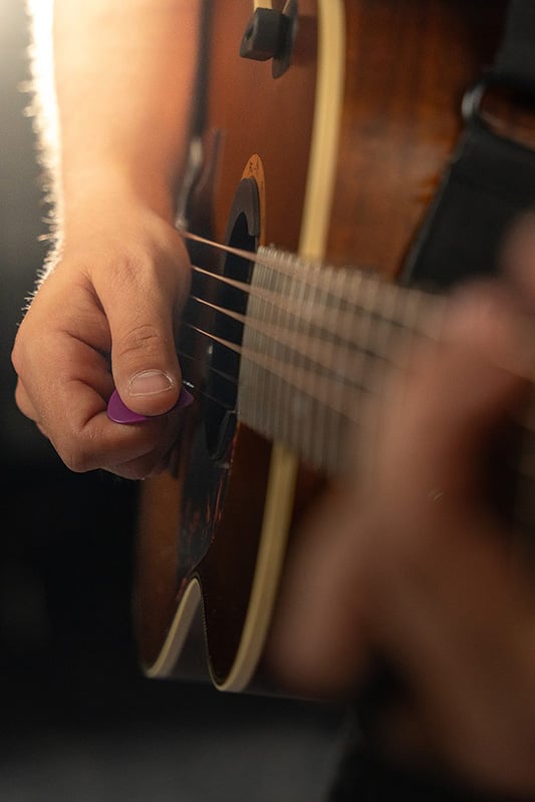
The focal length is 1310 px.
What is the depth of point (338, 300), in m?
0.329
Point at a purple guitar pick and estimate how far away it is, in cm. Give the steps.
Pixel: (135, 417)
Opposite edges: (107, 413), (193, 400)
Size in pixels = √((193 − 107)² + (413 − 400)²) = 87 px
True size ≈ 2.6 cm
Depth = focal length × true size / size in pixels = 1310 × 2.6 / 87 = 39.1 cm
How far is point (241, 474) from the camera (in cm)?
39.3
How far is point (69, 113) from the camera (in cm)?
43.7
